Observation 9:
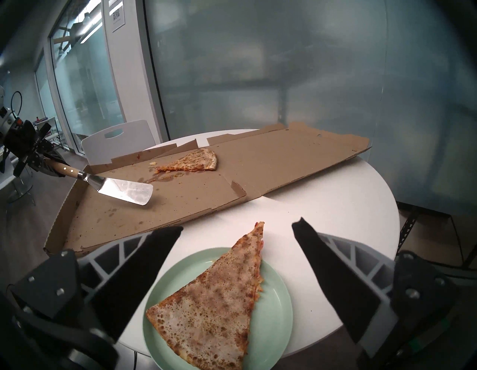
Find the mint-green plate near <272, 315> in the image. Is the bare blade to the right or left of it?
left
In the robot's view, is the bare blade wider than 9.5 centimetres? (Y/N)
N
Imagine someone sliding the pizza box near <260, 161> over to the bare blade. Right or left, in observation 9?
left
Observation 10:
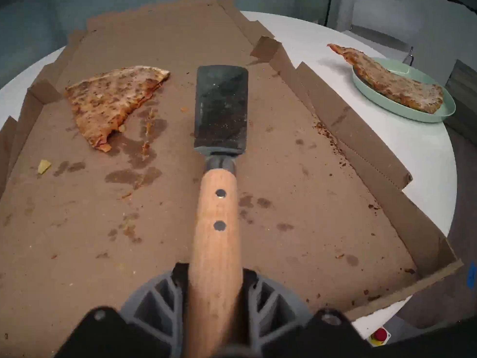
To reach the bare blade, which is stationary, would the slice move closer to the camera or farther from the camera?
closer
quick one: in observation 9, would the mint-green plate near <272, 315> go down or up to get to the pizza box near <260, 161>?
up
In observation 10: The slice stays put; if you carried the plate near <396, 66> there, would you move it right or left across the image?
left
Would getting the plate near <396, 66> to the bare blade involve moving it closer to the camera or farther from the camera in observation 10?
closer
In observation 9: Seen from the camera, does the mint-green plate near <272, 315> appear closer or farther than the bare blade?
closer
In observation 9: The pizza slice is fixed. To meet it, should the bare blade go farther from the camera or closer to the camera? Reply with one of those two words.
closer
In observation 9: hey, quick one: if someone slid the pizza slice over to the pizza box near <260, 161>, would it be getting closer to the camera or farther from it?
farther
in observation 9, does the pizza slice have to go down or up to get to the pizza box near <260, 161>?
up
